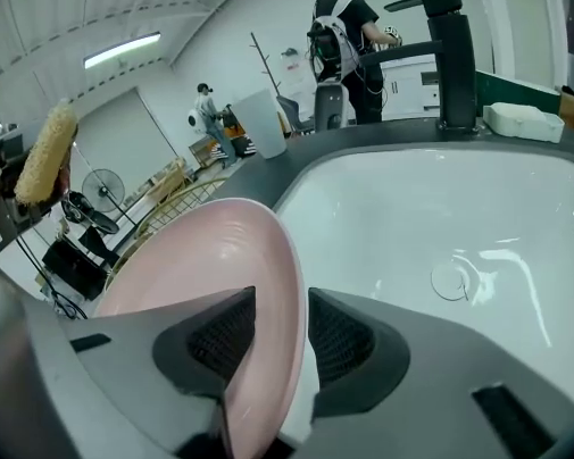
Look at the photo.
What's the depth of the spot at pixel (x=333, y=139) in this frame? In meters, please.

0.278 m

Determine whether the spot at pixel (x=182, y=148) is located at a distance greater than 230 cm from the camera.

yes

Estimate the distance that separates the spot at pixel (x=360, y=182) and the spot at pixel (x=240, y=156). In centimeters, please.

339.2 cm

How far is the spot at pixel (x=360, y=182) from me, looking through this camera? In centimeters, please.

19.1 cm

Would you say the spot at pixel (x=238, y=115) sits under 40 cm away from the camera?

yes

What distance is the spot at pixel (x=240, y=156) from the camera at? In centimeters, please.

312.2 cm

